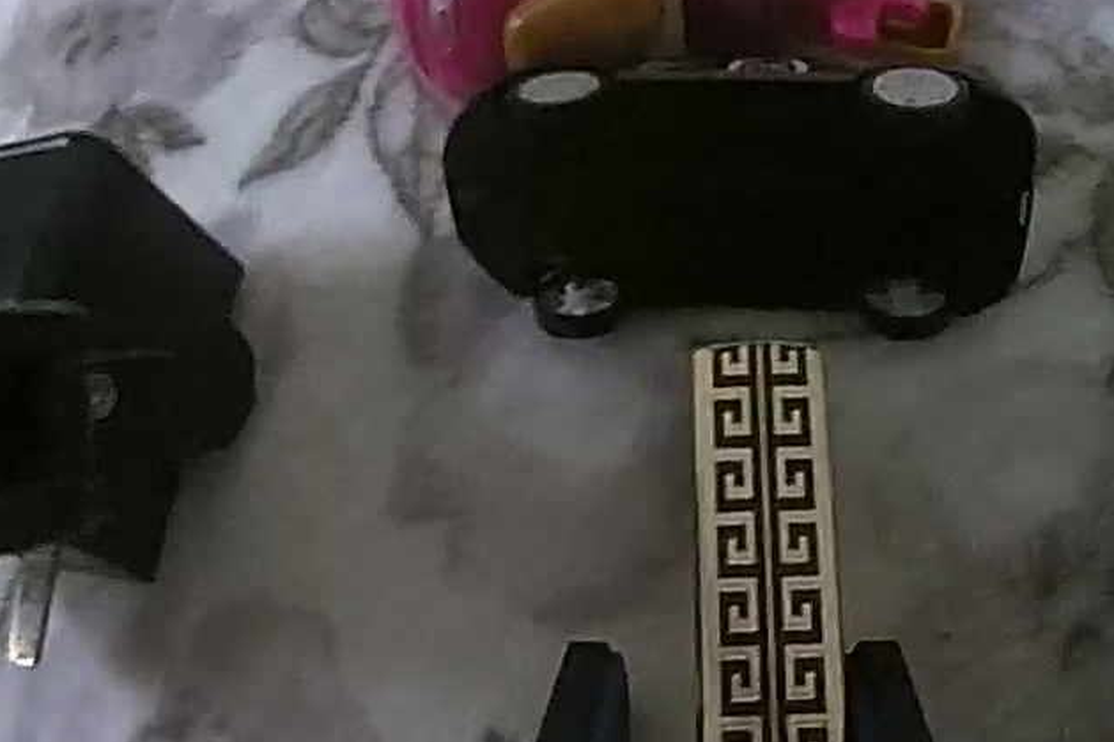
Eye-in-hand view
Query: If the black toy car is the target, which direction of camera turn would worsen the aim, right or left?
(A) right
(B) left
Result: B
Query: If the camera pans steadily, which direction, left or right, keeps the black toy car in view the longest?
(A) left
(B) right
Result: B
